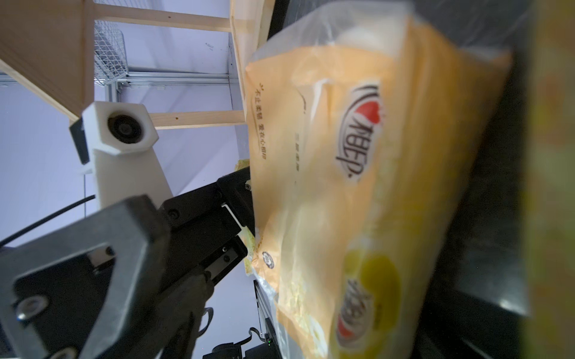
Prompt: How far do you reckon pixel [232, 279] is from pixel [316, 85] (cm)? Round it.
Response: 73

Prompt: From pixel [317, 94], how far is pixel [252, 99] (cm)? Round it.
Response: 4

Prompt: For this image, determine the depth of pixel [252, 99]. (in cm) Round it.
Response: 9

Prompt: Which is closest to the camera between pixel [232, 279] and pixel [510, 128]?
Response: pixel [510, 128]

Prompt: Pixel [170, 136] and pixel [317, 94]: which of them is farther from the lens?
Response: pixel [170, 136]

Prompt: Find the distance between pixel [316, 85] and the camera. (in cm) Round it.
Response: 6

